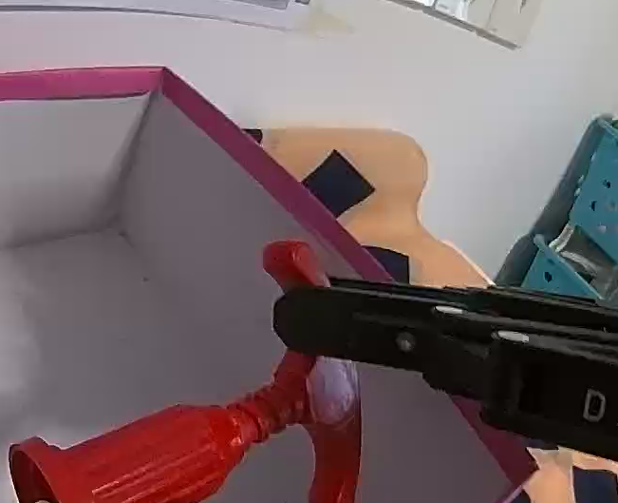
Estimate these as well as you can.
Taking depth into account, what's the distance between the point at x=267, y=172 and the point at x=257, y=271? Roughly is fine. Don't use digits.
four centimetres
Taking depth into account, what's the distance between the point at x=428, y=267 and the point at x=142, y=132? Roughly is fine. Don't use digits.
twenty-seven centimetres
Taking depth into account, what's the distance between the point at x=419, y=56 and the point at x=63, y=361? Roughly is fine. Don't use digits.
thirty-six centimetres
The point at x=142, y=132 is how far from the camera? Roughly is fine. Don't use digits.
twenty-nine centimetres
Depth reading at the point at x=257, y=271? Roughly is fine. Don't use digits.
twenty-five centimetres
Camera-wise, the point at x=267, y=172 or the point at x=428, y=267, which is closer?
the point at x=267, y=172
